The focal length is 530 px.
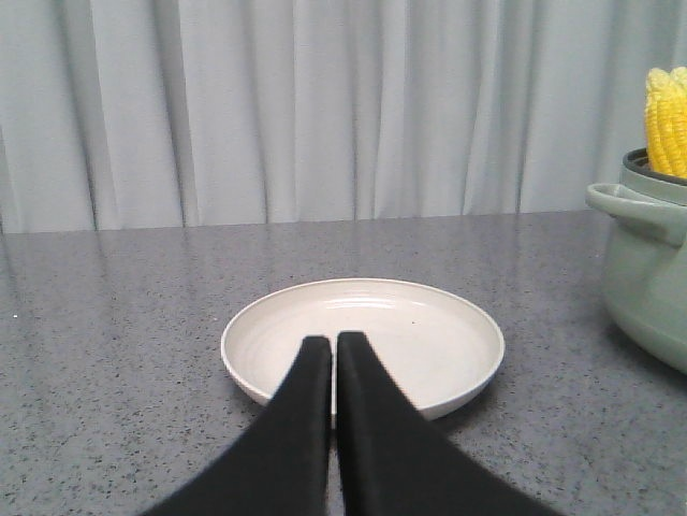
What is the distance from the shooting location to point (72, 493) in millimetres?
282

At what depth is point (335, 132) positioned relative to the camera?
747 mm

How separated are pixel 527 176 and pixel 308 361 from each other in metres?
0.746

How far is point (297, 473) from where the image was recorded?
6.7 centimetres

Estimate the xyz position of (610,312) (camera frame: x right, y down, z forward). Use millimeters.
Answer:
(208, 55, 401)

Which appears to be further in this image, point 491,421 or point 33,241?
point 33,241

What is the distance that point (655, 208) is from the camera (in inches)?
12.63

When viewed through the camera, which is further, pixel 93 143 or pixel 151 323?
pixel 93 143

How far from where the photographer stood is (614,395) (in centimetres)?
35.0

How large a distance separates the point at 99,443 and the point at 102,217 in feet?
1.695

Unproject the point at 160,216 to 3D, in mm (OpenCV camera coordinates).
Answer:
(-245, -30, 770)

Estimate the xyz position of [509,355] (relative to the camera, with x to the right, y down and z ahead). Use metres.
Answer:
(0.133, 0.088, 0.401)

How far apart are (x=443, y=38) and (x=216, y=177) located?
36.7 centimetres

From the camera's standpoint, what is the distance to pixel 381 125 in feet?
2.429

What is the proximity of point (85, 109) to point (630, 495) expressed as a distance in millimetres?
747

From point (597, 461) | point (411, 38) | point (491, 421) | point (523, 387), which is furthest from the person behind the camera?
point (411, 38)

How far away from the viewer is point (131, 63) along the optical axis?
2.301 ft

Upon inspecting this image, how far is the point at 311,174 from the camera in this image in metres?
0.761

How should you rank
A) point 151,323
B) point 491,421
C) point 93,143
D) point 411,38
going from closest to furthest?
point 491,421 < point 151,323 < point 411,38 < point 93,143

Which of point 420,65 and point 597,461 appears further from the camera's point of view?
point 420,65

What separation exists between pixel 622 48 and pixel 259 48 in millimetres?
497

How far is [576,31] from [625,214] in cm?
48.3

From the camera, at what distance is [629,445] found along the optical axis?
0.303 metres
